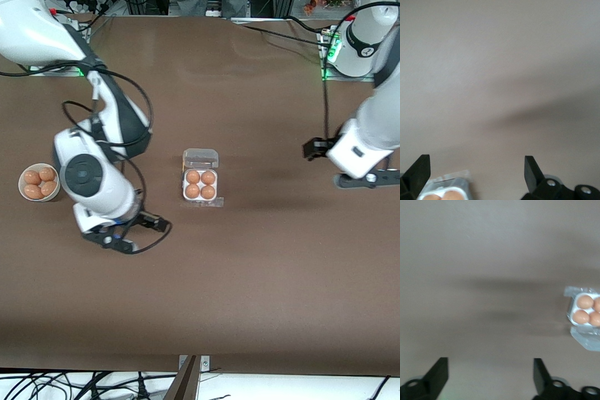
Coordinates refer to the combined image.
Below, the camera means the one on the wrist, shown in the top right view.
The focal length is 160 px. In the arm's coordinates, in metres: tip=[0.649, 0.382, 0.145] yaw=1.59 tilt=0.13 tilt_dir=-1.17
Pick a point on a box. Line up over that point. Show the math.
Box: pixel (444, 190)
Where the gripper would land: (492, 119)
Offset right in the image ≈ -0.092 m
Offset up in the image ≈ -0.139 m
Image right, in the arm's axes = (cos(yaw), sin(yaw)) = (cos(1.59), sin(1.59)) = (-0.019, 1.000)
Image up, in the arm's axes = (-sin(yaw), cos(yaw)) = (-1.000, -0.019)
Move = offset right × image right + offset up × image up = -0.092 × (-0.019, 1.000) + (-0.139) × (-1.000, -0.019) = (0.141, -0.089) m
Target = tip + move = (0.649, 0.382) + (0.141, -0.089) = (0.790, 0.293) m
Length of the move = √(0.141² + (-0.089)²) = 0.167 m
Already lined up (within 0.02 m)? 0.167 ≥ 0.02, so no
